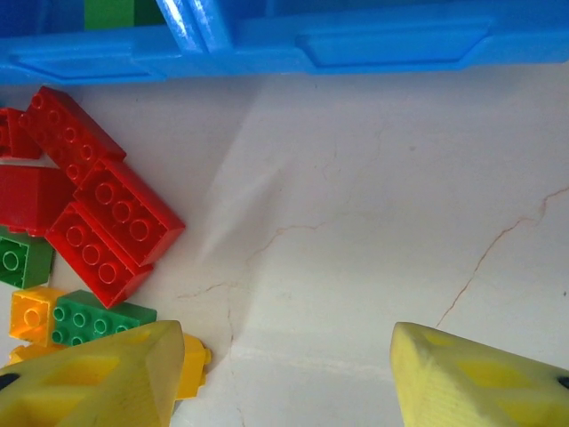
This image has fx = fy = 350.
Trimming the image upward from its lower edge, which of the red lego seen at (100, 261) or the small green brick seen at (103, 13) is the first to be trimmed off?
the red lego
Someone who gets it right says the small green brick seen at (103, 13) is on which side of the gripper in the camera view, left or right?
left
